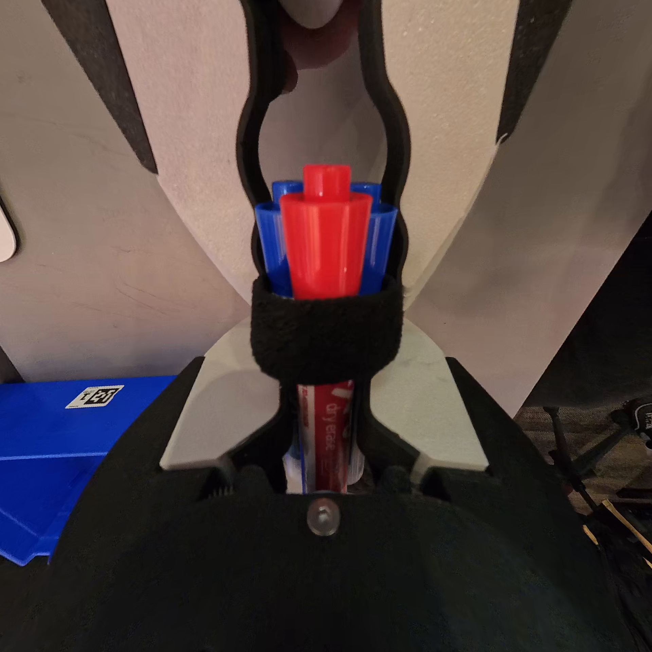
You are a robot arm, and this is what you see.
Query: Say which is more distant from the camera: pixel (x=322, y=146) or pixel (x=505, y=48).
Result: Pixel (x=322, y=146)
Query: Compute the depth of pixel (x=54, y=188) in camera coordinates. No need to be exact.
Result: 8 inches
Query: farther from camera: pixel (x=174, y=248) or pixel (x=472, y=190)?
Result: Pixel (x=174, y=248)
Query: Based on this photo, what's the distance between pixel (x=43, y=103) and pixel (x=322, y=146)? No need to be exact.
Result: 7 inches
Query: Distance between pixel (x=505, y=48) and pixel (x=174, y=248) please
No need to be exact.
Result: 9 inches
